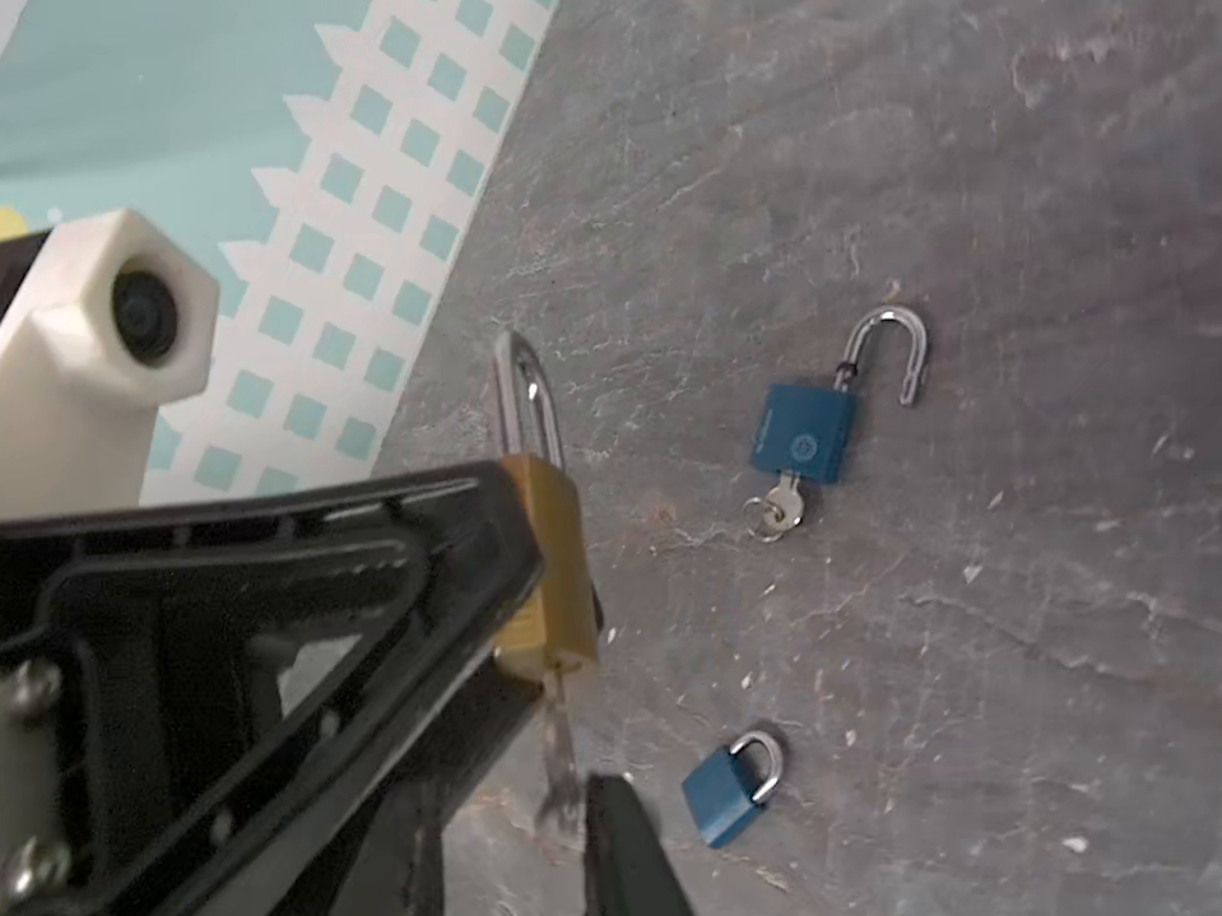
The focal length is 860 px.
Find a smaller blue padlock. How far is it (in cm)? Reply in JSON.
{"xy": [728, 791], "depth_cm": 31.6}
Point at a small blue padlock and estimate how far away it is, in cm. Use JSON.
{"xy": [804, 426], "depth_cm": 34.5}
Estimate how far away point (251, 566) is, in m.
0.119
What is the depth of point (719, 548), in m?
0.374
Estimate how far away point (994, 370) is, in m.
0.306
